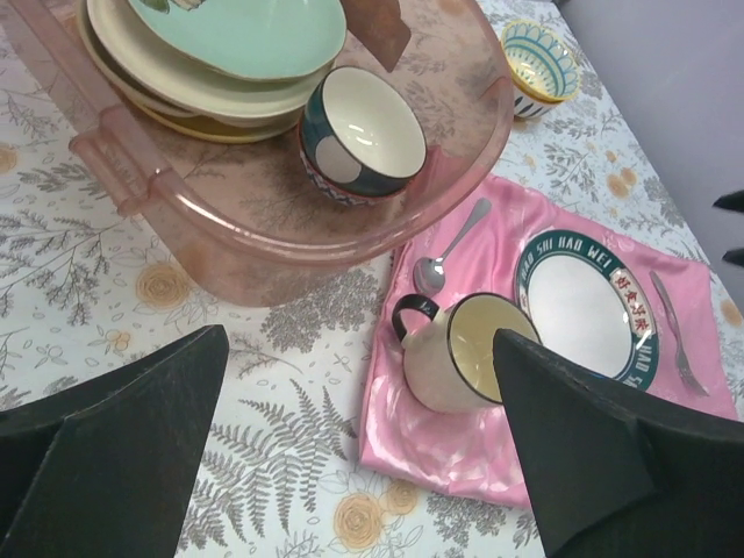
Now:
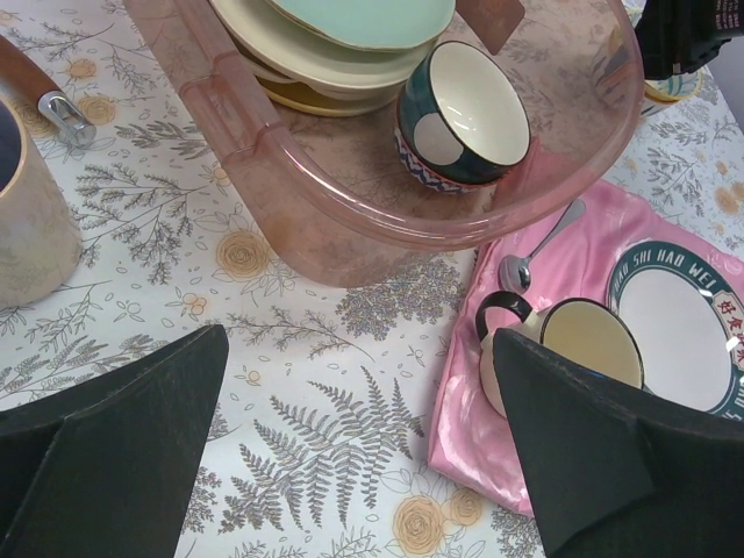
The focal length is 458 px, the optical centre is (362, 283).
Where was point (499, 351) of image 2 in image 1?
on the gripper
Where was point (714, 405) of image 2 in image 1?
[619, 370]
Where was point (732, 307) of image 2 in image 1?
[627, 282]
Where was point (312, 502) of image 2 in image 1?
[253, 515]
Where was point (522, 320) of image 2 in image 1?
[431, 319]
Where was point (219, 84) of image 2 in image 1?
[107, 135]
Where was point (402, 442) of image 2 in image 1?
[336, 445]
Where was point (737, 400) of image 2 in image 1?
[638, 364]
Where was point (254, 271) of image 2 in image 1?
[176, 301]
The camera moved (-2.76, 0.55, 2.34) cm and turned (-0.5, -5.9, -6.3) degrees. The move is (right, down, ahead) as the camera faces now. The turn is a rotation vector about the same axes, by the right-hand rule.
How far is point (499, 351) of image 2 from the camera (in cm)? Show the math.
Match in image 1: it moves with the camera, so can't triangulate
Depth by eye ≈ 14.5 cm
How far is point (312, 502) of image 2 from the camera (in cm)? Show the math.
Match in image 1: (253, 515)
Lens distortion: small
Without the rotation = (253, 515) rotated by (0.5, 5.9, 6.3) degrees = (278, 495)
Disparity in x = 278 - 312 = -34 px
Pixels from centre = 278 - 362 = -84 px
Depth = (focal length · move right - pixels from centre · move ahead) / disparity = (458 · (-2.76) - (-84) · 2.34) / (-34) = (-1264.08 - (-196.56)) / (-34) = -1067.52 / (-34) = 31.4 cm
